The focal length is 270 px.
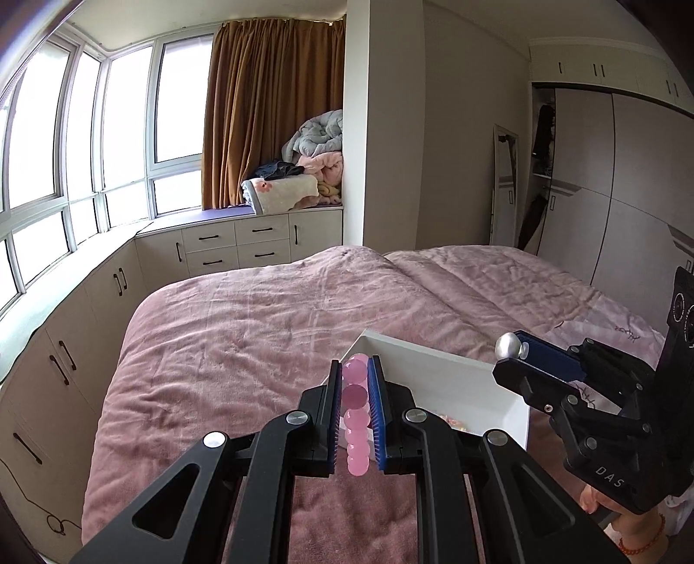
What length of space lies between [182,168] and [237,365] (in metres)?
2.013

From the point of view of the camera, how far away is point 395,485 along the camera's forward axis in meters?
0.302

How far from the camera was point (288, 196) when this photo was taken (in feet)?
5.089

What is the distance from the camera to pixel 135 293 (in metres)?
1.237

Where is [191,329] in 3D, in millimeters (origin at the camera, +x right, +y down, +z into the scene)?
(-379, 73, 559)

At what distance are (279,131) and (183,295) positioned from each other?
68.18 inches

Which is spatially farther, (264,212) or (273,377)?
(264,212)

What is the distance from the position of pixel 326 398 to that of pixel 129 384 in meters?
0.555

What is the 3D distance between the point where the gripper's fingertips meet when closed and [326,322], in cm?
49.1

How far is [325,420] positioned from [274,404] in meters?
0.381

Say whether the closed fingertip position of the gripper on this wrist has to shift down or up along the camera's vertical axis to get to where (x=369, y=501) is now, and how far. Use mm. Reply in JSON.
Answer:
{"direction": "down", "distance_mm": 235}

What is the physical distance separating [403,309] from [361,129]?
1.194 m

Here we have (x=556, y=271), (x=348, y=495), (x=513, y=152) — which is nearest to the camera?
(x=348, y=495)

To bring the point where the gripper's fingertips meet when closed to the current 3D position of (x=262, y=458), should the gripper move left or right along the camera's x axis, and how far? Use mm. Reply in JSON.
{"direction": "left", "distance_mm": 24}

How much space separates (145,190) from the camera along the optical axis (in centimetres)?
158.9

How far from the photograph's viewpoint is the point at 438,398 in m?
0.424

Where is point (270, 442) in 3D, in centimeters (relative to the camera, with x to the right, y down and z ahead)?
(-2.3, 4.2, 6.8)

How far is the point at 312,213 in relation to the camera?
1679mm

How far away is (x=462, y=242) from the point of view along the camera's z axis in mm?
1979

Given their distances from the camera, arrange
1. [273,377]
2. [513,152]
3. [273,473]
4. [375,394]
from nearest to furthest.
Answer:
1. [273,473]
2. [375,394]
3. [273,377]
4. [513,152]

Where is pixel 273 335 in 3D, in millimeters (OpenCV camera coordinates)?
(-168, 79, 572)

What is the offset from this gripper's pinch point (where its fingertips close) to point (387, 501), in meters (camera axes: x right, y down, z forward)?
(0.051, 0.236, 0.150)

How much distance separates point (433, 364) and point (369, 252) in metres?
0.541

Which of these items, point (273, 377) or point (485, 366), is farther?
point (273, 377)

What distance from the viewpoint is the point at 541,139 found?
1.673m

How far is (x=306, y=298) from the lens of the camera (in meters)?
0.697

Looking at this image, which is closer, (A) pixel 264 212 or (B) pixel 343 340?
(B) pixel 343 340
